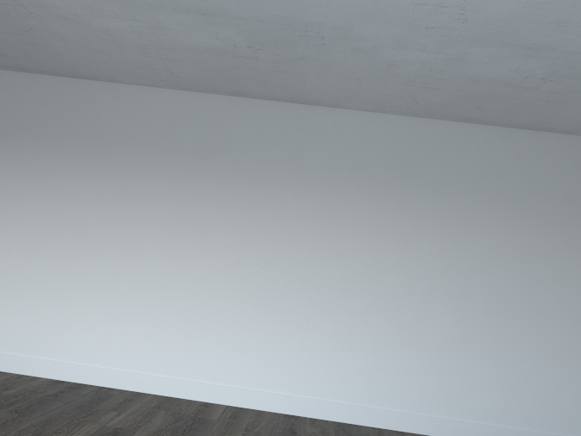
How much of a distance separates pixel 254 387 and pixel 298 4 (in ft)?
13.7

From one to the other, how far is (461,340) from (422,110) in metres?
2.36

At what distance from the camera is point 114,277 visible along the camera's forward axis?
26.3 ft

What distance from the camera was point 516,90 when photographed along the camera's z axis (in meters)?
6.62

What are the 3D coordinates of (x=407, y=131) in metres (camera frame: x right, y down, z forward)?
(1.21, -0.90, 8.04)

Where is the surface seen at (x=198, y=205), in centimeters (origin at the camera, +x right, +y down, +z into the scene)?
(-98, -13, 804)

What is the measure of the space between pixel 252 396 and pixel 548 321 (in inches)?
122

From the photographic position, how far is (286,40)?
603 cm

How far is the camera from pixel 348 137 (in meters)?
8.05

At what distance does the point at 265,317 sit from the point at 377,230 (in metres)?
1.47

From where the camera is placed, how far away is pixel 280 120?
8.09m

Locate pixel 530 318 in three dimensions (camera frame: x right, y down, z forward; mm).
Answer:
(2428, 1018, 7843)

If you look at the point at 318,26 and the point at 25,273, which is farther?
the point at 25,273

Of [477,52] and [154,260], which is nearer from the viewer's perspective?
[477,52]

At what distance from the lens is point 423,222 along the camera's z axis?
7.95 m

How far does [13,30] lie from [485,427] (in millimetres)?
5891

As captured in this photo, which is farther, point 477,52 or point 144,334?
point 144,334

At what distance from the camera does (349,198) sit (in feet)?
26.2

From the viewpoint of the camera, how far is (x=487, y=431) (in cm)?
774

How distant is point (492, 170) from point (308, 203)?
192 centimetres

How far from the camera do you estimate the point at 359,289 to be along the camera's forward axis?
7.91m
